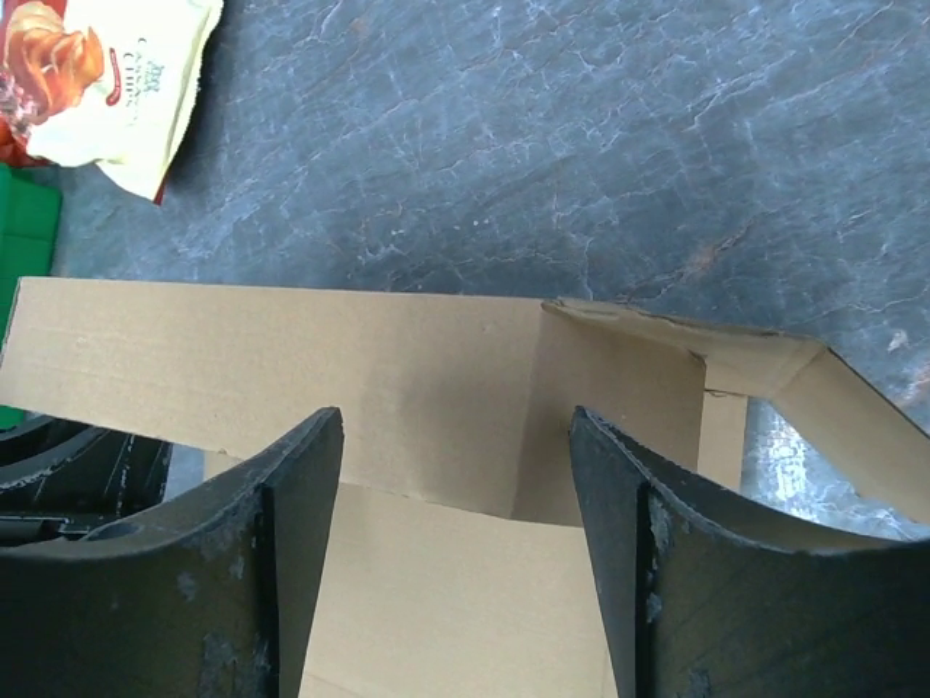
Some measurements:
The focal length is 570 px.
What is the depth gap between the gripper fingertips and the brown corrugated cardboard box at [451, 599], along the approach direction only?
Looks like 2.7 cm.

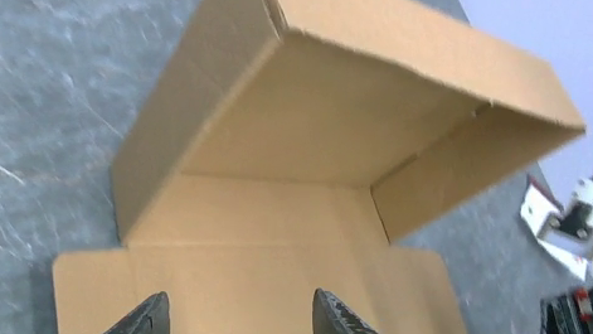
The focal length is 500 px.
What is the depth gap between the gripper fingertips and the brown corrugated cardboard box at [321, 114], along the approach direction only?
Looks like 19.9 cm.

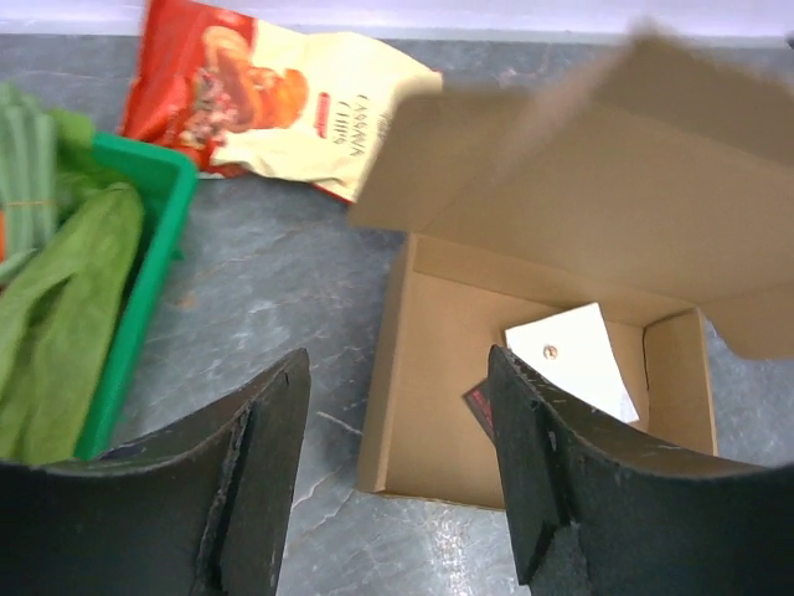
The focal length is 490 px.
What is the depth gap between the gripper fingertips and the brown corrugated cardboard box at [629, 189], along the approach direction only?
Looks like 13.1 cm.

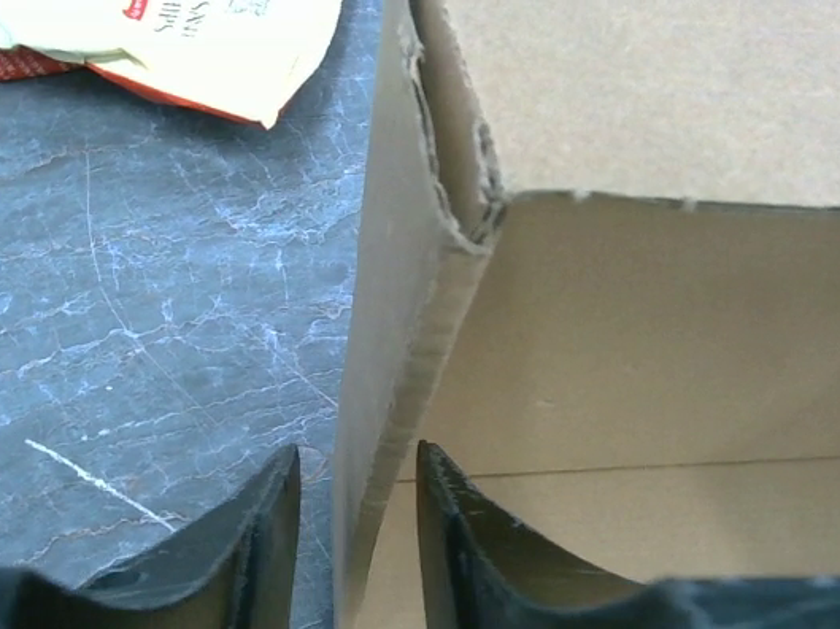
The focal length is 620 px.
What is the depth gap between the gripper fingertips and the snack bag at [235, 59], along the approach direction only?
Looks like 23.9 cm.

